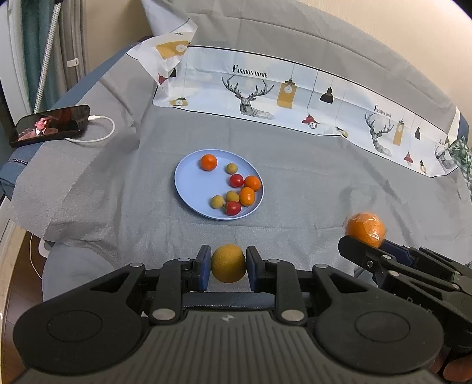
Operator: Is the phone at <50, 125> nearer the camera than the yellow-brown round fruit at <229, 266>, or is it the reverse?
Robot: Should be the yellow-brown round fruit.
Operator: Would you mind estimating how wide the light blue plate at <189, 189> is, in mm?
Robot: I'd put it at 192 millimeters.
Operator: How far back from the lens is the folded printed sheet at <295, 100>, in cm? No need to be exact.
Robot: The folded printed sheet at <295, 100> sits about 75 centimeters away.
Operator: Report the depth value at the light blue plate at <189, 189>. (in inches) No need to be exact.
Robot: Looks like 18 inches.
